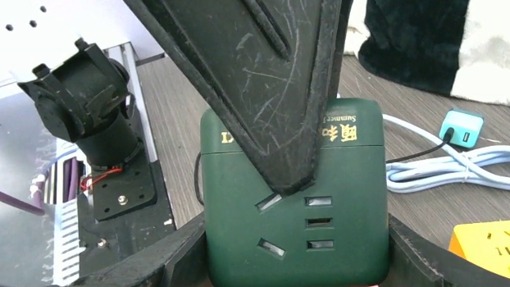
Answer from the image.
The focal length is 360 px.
Q: If we keep only the pixel columns to the left of the blue plug-in socket block at <465, 121>'s center, is the dark green cube plug's center kept?
A: yes
Q: When adding a border on one side to centre the yellow cube adapter, which side is left without a border, left or right?
A: left
Q: If a spotlight sweeping sideways lit the yellow cube adapter first and then the dark green cube plug, which way was it moving, left or right?
A: left
Q: Viewed upside down, would the dark green cube plug look lower in the photo than the blue plug-in socket block at <465, 121>?
A: no
Q: If y counts upward from the bottom of the image, does max(y of the blue plug-in socket block at <465, 121>, y of the dark green cube plug) equal the y of the blue plug-in socket block at <465, 121>?
A: yes
